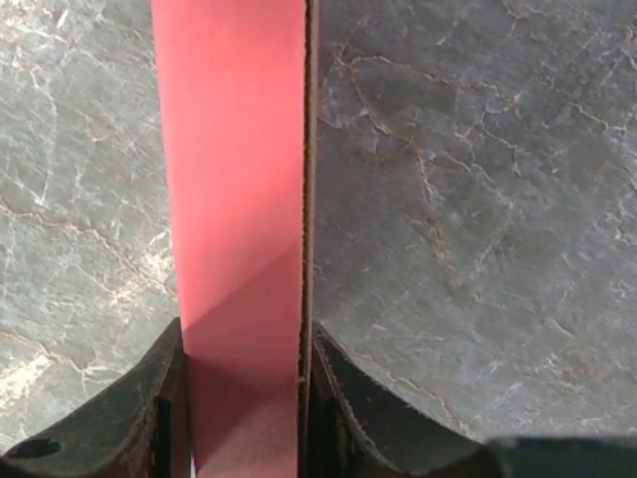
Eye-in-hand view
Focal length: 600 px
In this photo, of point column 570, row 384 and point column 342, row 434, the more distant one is point column 570, row 384.
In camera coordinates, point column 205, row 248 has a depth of 0.104 m.
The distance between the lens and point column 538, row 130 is 0.183 m.
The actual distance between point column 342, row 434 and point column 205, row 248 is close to 0.041 m.
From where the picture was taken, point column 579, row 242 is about 0.197 m away.
